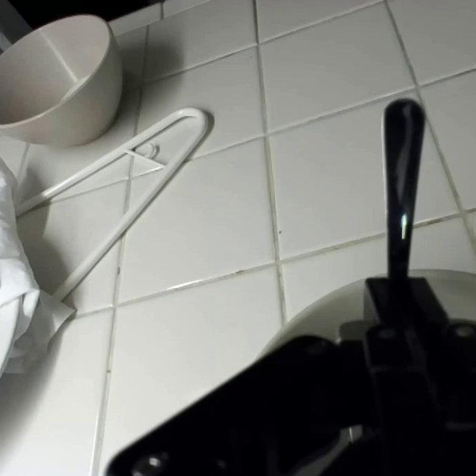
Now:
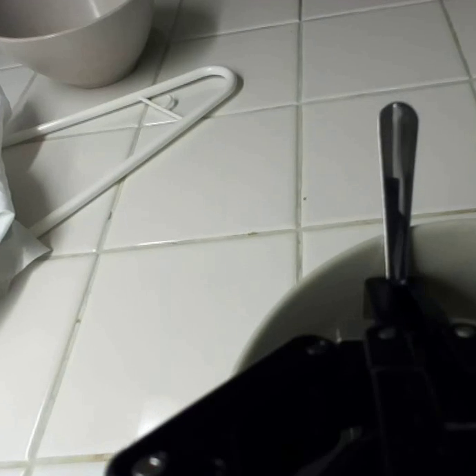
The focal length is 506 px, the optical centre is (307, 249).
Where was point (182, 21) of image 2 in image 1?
[150, 60]
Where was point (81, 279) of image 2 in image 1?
[104, 333]
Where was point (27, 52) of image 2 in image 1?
[20, 131]
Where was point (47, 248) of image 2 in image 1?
[72, 309]
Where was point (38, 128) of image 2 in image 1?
[44, 194]
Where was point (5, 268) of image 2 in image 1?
[41, 332]
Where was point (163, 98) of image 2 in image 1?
[145, 147]
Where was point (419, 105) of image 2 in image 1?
[373, 121]
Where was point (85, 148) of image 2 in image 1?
[86, 207]
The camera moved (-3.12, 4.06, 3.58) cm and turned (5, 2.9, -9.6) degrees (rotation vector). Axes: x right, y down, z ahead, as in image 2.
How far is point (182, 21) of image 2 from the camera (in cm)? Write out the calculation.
Same point in image 1: (150, 60)
Lens distortion: small
Without the rotation = (150, 60) rotated by (-5, -2.9, 9.6) degrees = (157, 81)
Disparity in y = 81 - 21 = 60 px
Pixels from centre = 81 - 249 = -168 px
Depth = (focal length * move down - pixels from centre * move ahead) / disparity = (506 * 4.06 - (-168) * 3.58) / 60 = (2054.36 - (-601.44)) / 60 = 2655.8 / 60 = 44.3 cm
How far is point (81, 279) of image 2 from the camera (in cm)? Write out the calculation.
Same point in image 1: (104, 333)
Lens distortion: small
Without the rotation = (104, 333) rotated by (-5, -2.9, 9.6) degrees = (55, 342)
Disparity in y = 342 - 279 = 63 px
Pixels from centre = 342 - 249 = 93 px
Depth = (focal length * move down - pixels from centre * move ahead) / disparity = (506 * 4.06 - 93 * 3.58) / 63 = (2054.36 - 332.94) / 63 = 1721.42 / 63 = 27.3 cm
